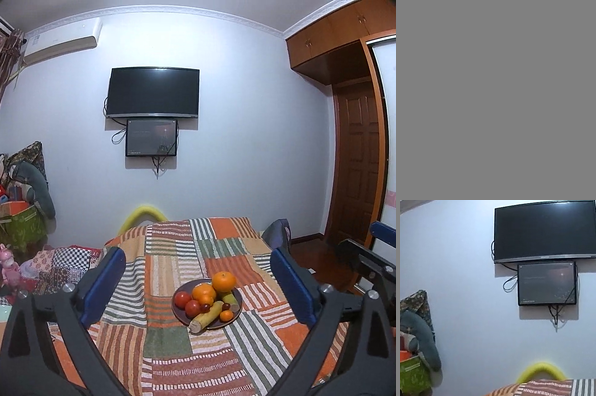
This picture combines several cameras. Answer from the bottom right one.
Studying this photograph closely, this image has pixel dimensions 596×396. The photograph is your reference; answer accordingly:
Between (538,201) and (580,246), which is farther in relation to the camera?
(538,201)

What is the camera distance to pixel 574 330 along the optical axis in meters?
1.443

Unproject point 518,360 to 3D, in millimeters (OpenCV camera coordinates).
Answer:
(147, 455, 1581)

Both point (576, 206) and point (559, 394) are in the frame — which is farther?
point (576, 206)

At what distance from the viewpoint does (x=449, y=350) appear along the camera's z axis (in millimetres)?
1797

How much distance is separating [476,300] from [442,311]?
0.333m

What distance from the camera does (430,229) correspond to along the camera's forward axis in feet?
6.280

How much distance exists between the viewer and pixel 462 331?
1.752m

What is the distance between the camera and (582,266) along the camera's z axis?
1.439 m

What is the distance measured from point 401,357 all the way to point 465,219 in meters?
1.187

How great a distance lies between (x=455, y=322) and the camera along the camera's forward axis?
70.01 inches

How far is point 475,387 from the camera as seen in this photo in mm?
1705

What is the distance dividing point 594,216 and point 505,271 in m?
0.743

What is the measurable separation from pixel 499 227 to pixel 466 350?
0.970 metres

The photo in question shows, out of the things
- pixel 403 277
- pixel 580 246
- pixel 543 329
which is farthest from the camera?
pixel 403 277

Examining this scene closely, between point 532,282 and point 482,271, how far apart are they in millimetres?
426

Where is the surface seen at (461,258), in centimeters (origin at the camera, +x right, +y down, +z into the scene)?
(-30.3, -32.6, 177.7)

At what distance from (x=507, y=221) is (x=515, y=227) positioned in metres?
0.083

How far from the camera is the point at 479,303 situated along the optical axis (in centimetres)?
170.4

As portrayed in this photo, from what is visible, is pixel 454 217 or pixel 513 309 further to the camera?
pixel 454 217

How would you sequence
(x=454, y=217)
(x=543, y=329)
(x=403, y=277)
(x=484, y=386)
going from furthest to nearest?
(x=403, y=277)
(x=454, y=217)
(x=484, y=386)
(x=543, y=329)

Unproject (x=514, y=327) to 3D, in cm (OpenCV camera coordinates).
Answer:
(11.8, 21.2, 159.9)

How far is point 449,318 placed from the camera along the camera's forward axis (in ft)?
5.903
